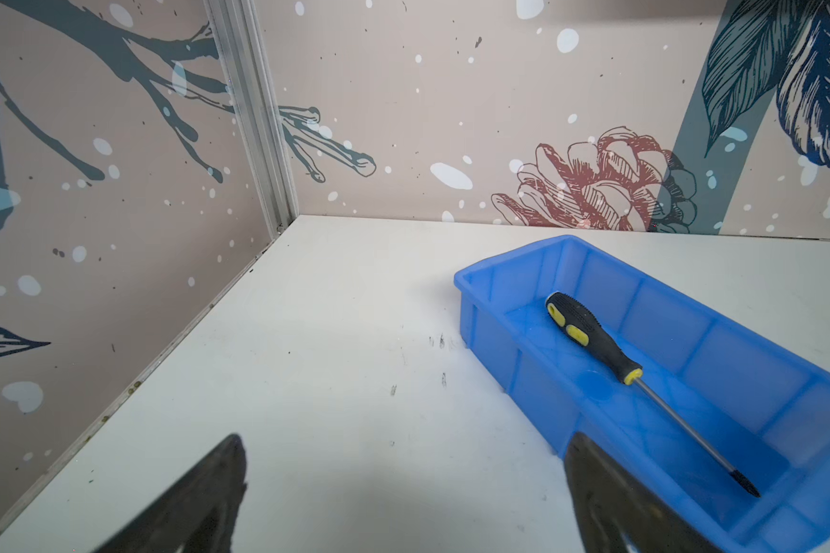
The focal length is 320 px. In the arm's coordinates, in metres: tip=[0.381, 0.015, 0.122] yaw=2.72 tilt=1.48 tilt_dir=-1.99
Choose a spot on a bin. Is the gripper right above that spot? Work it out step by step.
Bin: at (491, 274)
Going straight down, the gripper lands: below the picture
Gap right in the picture ≈ 0.073 m
Gap up in the picture ≈ 0.167 m
Picture right, in the arm's axes = (cos(yaw), sin(yaw)) = (cos(2.72), sin(2.72)) = (-0.912, 0.409)
Picture up, in the arm's axes = (-sin(yaw), cos(yaw)) = (-0.409, -0.912)
Move = gap right * picture right + gap up * picture up = 0.073 * (-0.912, 0.409) + 0.167 * (-0.409, -0.912) = (-0.135, -0.122) m
New position = tip + move = (0.381, 0.015) + (-0.135, -0.122) = (0.246, -0.107) m
Distance to move = sqrt((-0.135)^2 + (-0.122)^2) = 0.182 m
Lined up (within 0.02 m)? 0.182 >= 0.02, so no
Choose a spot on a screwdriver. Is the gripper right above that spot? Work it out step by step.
Screwdriver: at (595, 338)
Going straight down, the gripper lands: below the picture
Gap right in the picture ≈ 0.146 m
Gap up in the picture ≈ 0.126 m
Picture right, in the arm's axes = (cos(yaw), sin(yaw)) = (cos(2.72), sin(2.72)) = (-0.912, 0.409)
Picture up, in the arm's axes = (-sin(yaw), cos(yaw)) = (-0.409, -0.912)
Move = gap right * picture right + gap up * picture up = 0.146 * (-0.912, 0.409) + 0.126 * (-0.409, -0.912) = (-0.185, -0.055) m
New position = tip + move = (0.381, 0.015) + (-0.185, -0.055) = (0.196, -0.040) m
Distance to move = sqrt((-0.185)^2 + (-0.055)^2) = 0.193 m
Lined up (within 0.02 m)? 0.193 >= 0.02, so no
